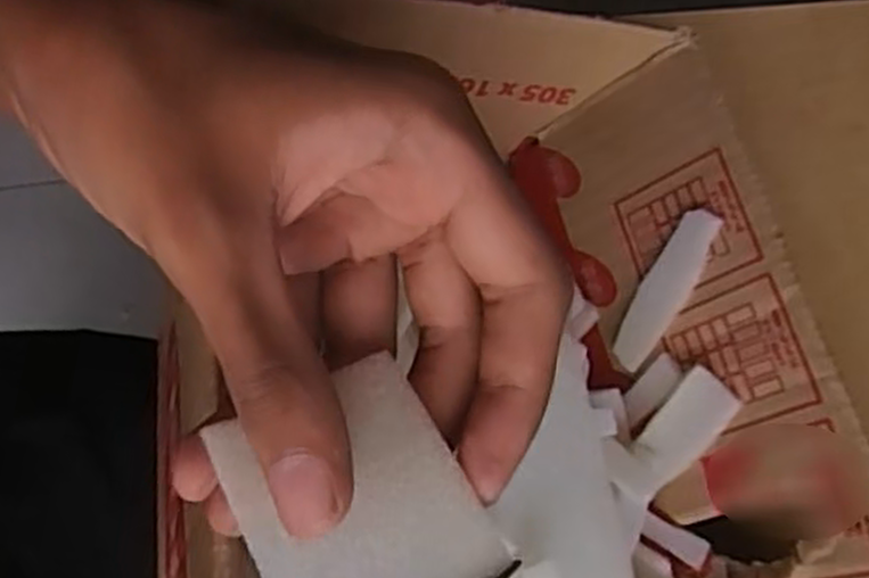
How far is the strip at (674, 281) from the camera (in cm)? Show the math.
Edge pixels: (713, 213), (617, 368)
Actual size ≈ 5.9 cm
Size in the image = √((713 - 617)² + (368 - 213)²) = 182 px
Focal length ≈ 890 px
Depth = focal length × actual size / size in the image = 890 × 5.9 / 182 = 28.9 cm
